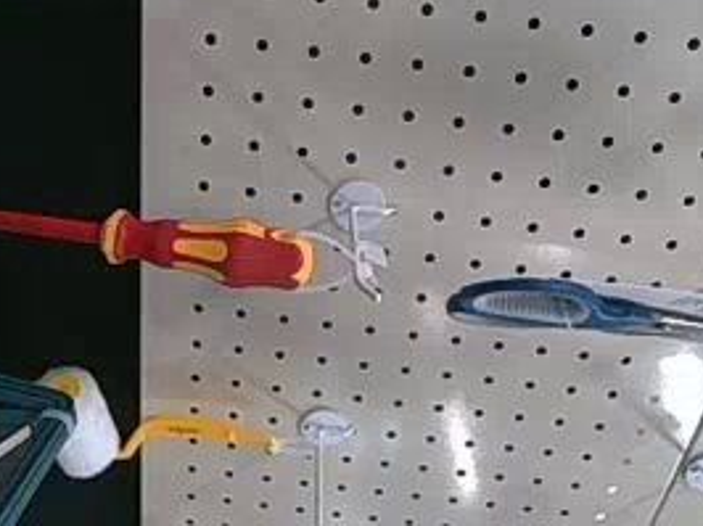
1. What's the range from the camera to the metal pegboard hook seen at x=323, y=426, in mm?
412mm.
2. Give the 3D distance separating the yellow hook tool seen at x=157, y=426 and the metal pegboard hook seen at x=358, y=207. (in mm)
208mm.
